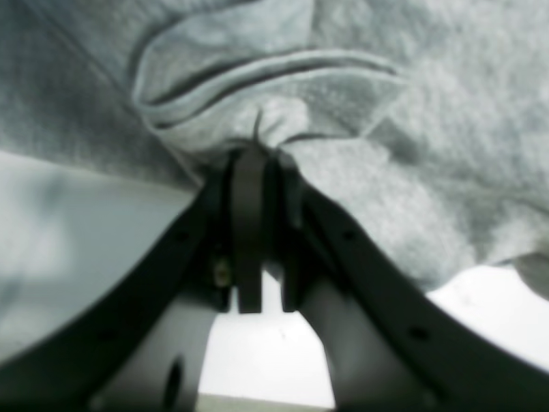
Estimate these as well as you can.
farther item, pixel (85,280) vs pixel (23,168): pixel (85,280)
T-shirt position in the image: (442,90)
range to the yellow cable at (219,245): no yellow cable visible
